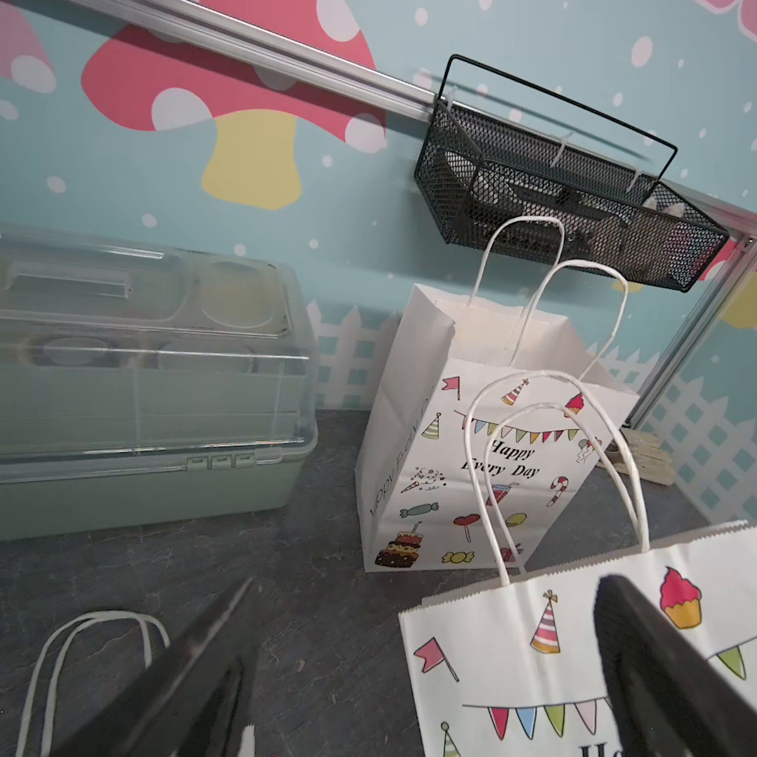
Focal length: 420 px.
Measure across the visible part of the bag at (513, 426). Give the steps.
True span: about 24.4 cm
Edges: (379, 387), (599, 451)
Span in pixels = sqrt((599 - 379)^2 + (451 - 387)^2) = 229 px
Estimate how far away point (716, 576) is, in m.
0.209
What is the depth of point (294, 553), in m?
0.461
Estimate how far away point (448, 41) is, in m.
0.471
